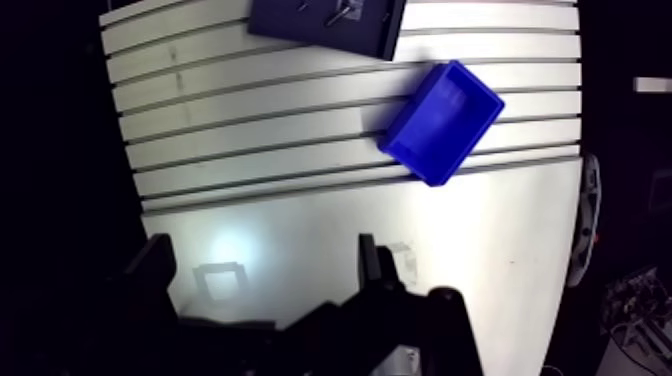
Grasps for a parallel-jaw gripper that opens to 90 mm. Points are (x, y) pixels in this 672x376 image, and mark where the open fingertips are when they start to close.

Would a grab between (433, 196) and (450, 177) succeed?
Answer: No

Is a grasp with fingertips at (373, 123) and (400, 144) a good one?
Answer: No

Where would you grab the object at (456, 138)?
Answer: [[420, 67], [446, 89]]

